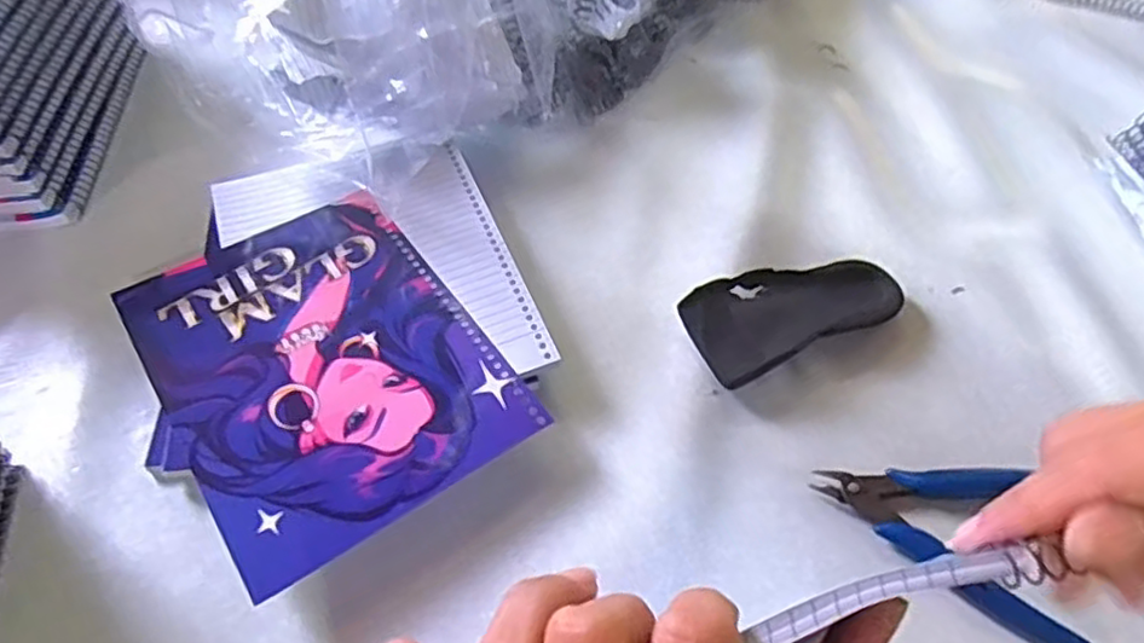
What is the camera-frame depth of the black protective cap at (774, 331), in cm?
41.7
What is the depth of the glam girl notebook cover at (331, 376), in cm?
37.8
